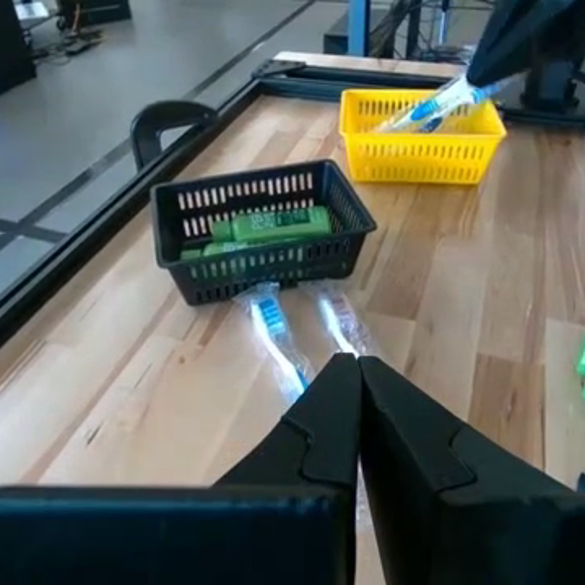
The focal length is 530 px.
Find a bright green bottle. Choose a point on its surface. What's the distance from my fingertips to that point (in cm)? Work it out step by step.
Where the fingertips would meet: at (356, 390), depth ≈ 11.0 cm
Bright green bottle: at (265, 226), depth ≈ 43.2 cm
Ahead = object depth - fingertip depth = 43.2 - 11.0 = 32.2 cm
Right of the fingertips ≈ -4.4 cm
Down from the fingertips ≈ -7.7 cm
Distance = √(ahead² + right² + down²) = √(32.2² + (-4.4)² + (-7.7)²) = 33.4 cm
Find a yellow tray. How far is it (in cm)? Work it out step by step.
Location: (446, 155)
Edges: (341, 134), (500, 139)
Apparent span = √((500 - 341)² + (139 - 134)²) = 159 px
True span ≈ 14.5 cm
Depth = focal length · true span / apparent span = 530 · 14.5 / 159 = 48.3 cm
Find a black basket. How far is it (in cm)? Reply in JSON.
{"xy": [208, 200], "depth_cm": 44.7}
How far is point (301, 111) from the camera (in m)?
0.678
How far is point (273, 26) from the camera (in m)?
4.264
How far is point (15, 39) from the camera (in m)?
3.287
